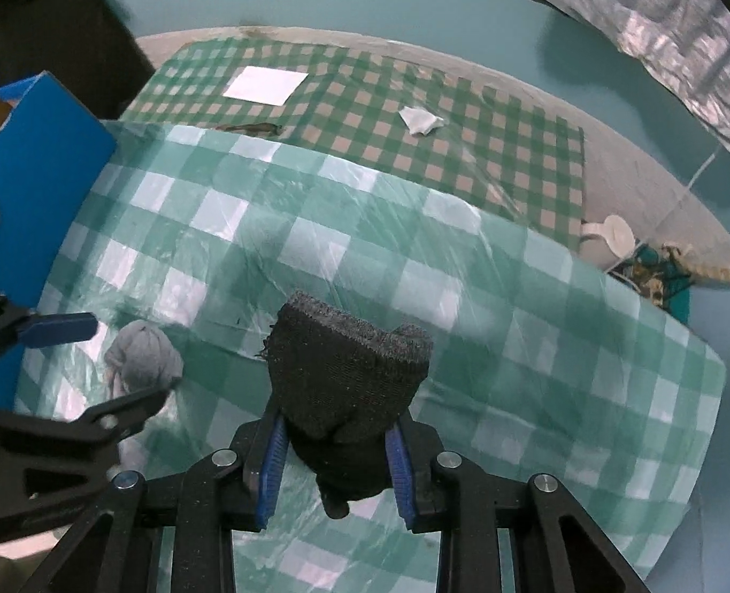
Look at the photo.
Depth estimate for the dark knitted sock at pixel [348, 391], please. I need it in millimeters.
86
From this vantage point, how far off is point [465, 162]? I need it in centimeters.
57.8
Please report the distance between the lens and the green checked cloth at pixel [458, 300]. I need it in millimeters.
179
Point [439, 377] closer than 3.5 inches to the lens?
no
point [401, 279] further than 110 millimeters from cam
yes
